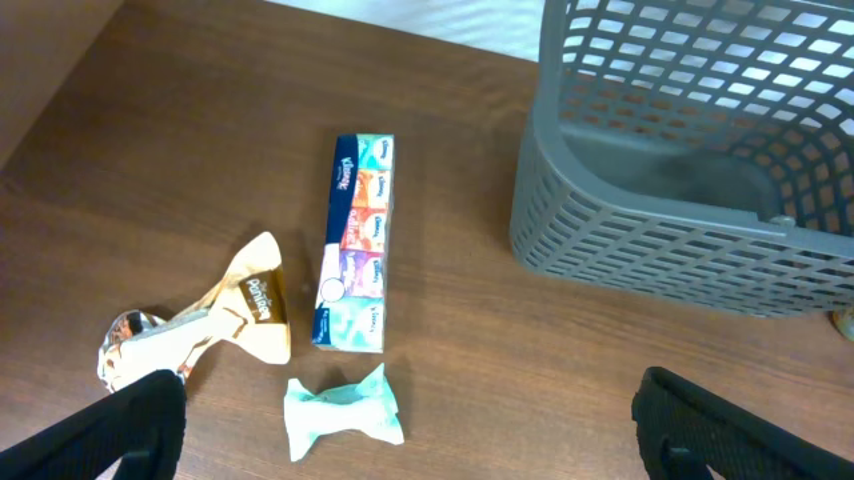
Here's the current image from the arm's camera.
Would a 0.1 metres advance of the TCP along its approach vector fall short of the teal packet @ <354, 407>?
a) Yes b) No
a) Yes

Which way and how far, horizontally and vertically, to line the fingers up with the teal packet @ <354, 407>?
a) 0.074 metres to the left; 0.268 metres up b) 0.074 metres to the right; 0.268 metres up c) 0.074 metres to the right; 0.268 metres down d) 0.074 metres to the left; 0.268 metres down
d) 0.074 metres to the left; 0.268 metres down

